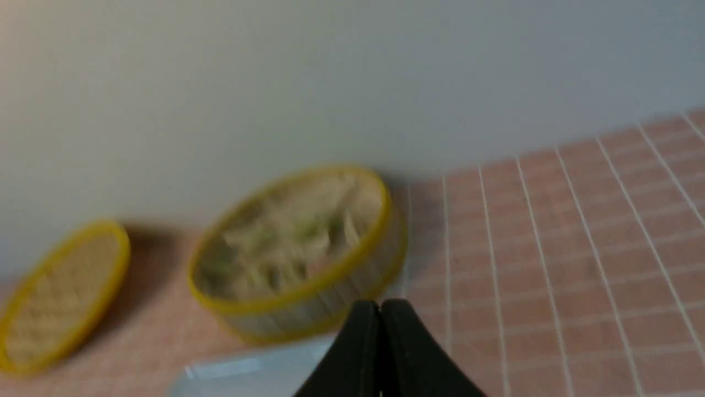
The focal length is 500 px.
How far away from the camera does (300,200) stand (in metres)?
0.63

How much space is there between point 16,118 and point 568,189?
0.73 meters

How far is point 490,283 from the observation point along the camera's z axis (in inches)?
18.77

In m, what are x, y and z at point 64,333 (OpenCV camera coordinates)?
(-0.382, 0.161, 0.641)

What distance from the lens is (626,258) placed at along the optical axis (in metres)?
0.44

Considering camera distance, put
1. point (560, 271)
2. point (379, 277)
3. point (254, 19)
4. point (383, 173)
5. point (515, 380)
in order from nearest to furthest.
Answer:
point (515, 380) < point (560, 271) < point (379, 277) < point (254, 19) < point (383, 173)

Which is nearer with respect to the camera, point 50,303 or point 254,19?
point 254,19

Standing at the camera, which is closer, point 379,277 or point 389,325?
point 389,325

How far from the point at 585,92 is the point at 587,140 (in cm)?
5.8

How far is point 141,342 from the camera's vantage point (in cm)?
59.1

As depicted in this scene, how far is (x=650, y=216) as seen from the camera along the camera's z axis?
1.536ft

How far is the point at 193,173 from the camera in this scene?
73.8cm

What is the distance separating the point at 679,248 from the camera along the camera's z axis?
43.2 centimetres

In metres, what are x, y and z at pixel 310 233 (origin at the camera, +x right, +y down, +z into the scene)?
(-0.060, 0.030, 0.575)

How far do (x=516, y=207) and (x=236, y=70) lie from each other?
37.1cm

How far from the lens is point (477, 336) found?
43.8 cm

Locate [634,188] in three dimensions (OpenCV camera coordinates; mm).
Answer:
(270, -19, 501)

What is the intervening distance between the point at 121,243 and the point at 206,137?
0.18 m

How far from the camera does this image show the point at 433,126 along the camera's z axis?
642 mm

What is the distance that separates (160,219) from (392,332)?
78.2 centimetres

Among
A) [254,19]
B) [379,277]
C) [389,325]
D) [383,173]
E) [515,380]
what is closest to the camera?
[389,325]

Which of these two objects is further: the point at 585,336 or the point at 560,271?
the point at 560,271

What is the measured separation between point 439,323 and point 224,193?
42.9 cm
